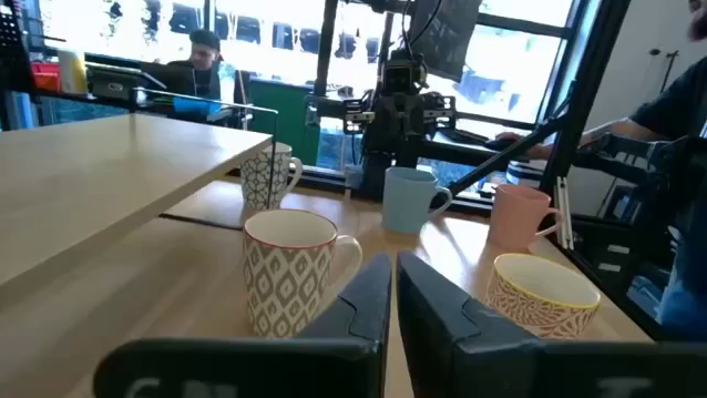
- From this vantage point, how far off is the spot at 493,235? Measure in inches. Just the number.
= 25.3
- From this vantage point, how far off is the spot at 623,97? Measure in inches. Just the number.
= 122.5
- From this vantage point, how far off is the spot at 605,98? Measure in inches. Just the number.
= 123.0
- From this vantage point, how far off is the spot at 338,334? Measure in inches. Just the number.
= 2.4
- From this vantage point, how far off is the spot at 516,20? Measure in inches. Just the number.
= 127.1
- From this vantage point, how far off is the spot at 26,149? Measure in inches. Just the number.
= 11.4
